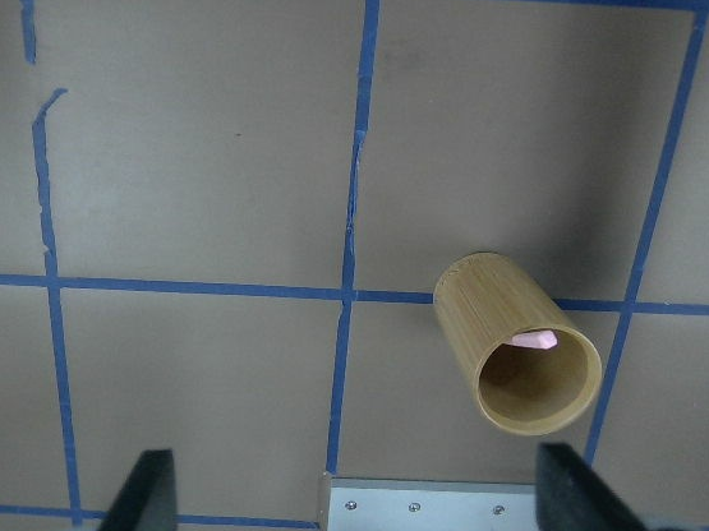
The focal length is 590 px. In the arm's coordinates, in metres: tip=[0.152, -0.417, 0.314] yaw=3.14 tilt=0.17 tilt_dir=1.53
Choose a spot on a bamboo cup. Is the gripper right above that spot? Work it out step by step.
Bamboo cup: at (528, 391)
Spot straight below the gripper: (325, 205)
Error right in the picture ≈ 0.140 m
Error up in the picture ≈ -0.121 m
Picture right, in the arm's axes = (cos(yaw), sin(yaw)) = (cos(3.14), sin(3.14)) = (-1.000, 0.002)
Picture up, in the arm's axes = (-sin(yaw), cos(yaw)) = (-0.002, -1.000)
Move = error right × picture right + error up × picture up = 0.140 × (-1.000, 0.002) + (-0.121) × (-0.002, -1.000) = (-0.140, 0.121) m
New position = tip + move = (0.152, -0.417) + (-0.140, 0.121) = (0.012, -0.296) m
Distance to move = √((-0.140)² + 0.121²) = 0.185 m
Lined up (within 0.02 m)? 0.185 ≥ 0.02, so no
